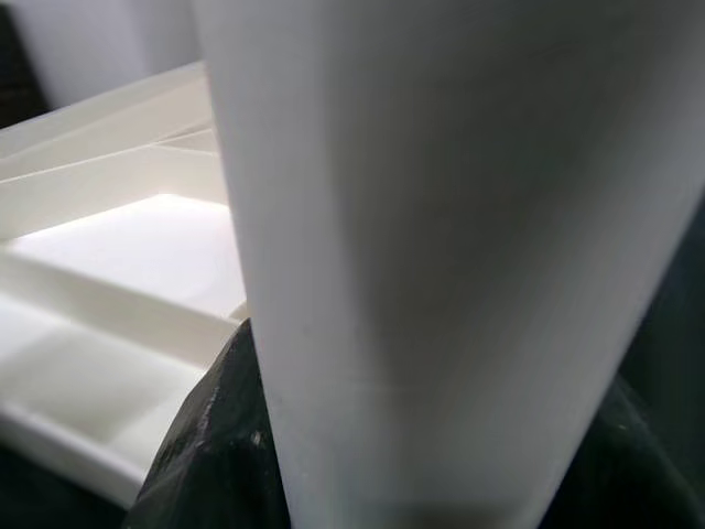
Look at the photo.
Relative to the camera, the spot at [202, 393] is deeper than the spot at [498, 77] by 1 in.
The z-distance from the camera to the spot at [468, 310] is 2 in.
Taking depth into account, the spot at [594, 450] and the spot at [498, 77] are 2 in apart.
